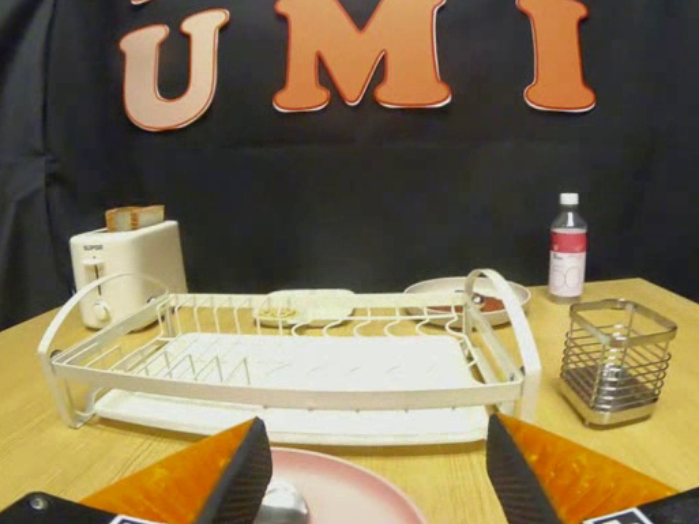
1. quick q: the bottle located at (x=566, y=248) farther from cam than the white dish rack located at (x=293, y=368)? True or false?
True.
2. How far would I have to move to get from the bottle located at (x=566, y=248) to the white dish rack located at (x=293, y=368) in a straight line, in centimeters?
A string stretched from the bottle located at (x=566, y=248) to the white dish rack located at (x=293, y=368) would measure 44.4 centimeters.
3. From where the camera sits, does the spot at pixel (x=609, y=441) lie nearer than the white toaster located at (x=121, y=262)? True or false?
True.
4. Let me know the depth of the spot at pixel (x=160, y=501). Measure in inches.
The spot at pixel (x=160, y=501) lies at roughly 3.6 inches from the camera.
